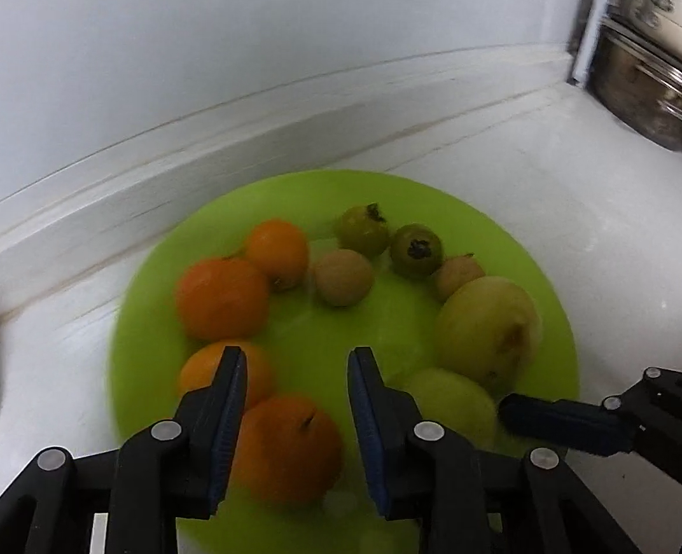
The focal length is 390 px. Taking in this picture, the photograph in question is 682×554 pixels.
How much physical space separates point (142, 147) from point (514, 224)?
24.1cm

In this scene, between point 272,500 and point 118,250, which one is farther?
point 118,250

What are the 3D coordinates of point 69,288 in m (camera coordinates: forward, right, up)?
(0.188, -0.157, -0.008)

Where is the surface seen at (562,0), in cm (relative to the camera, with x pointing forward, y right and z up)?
(35.3, 30.4, 34.8)

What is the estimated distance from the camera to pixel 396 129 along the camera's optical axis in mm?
297

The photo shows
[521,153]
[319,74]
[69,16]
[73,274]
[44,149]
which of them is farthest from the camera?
[521,153]

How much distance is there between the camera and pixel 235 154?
0.707ft

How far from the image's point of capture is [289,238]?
0.593 ft

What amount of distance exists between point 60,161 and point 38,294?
0.267 feet

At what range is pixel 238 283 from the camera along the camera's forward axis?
0.152 metres

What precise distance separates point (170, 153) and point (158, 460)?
0.587 feet

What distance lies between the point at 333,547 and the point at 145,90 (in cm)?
22.2

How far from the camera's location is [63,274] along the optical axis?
18.5 cm

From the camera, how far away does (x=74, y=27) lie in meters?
0.117

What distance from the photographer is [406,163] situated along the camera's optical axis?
282mm

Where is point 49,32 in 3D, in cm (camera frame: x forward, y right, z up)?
(11.0, -12.5, 10.7)

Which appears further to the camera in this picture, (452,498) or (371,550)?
(371,550)

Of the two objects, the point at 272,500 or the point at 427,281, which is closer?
the point at 272,500

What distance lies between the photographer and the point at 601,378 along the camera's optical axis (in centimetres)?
18.1

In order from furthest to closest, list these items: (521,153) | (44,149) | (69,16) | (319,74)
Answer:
(521,153)
(319,74)
(44,149)
(69,16)

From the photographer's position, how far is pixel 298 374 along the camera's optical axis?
16.9 centimetres

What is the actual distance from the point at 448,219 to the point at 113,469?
0.205 metres

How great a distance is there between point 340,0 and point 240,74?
8.1 cm
